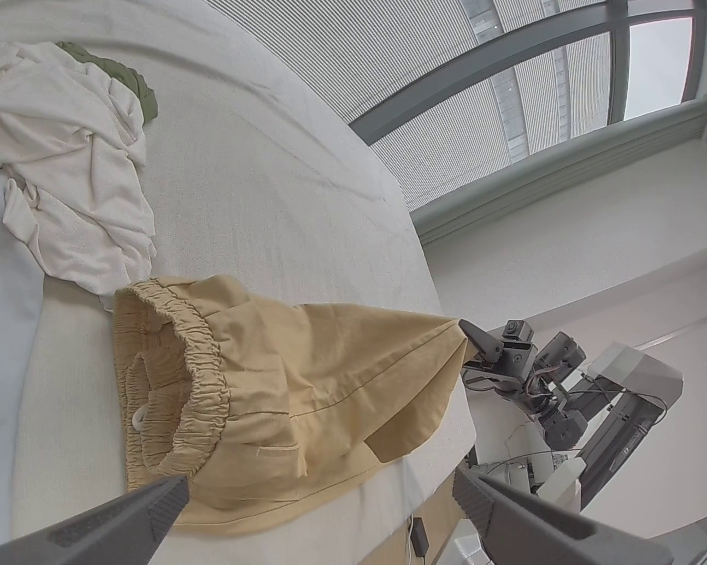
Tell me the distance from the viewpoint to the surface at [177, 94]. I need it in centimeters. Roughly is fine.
~36 centimeters
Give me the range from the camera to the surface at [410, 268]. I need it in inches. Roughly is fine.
~41 inches
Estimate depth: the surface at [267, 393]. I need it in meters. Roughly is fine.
~0.18 meters
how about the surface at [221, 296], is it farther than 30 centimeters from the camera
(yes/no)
no
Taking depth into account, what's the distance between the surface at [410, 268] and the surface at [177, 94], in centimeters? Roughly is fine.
~86 centimeters
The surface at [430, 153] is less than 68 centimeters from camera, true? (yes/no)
no
